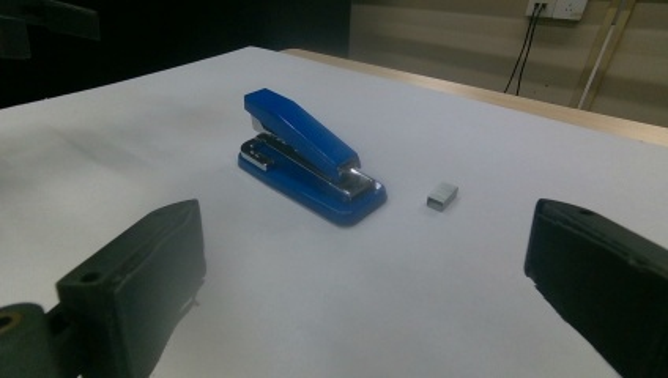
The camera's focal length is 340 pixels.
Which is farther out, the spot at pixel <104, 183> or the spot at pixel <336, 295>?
the spot at pixel <104, 183>

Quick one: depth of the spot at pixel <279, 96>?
27.5 cm

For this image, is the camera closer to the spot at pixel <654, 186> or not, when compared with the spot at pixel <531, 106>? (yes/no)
yes

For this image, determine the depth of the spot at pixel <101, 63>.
81.4 cm

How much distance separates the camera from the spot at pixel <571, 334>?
16.5 cm

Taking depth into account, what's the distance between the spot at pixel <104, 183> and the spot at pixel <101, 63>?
70.5 cm

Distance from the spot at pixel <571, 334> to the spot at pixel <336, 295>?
11.7 cm

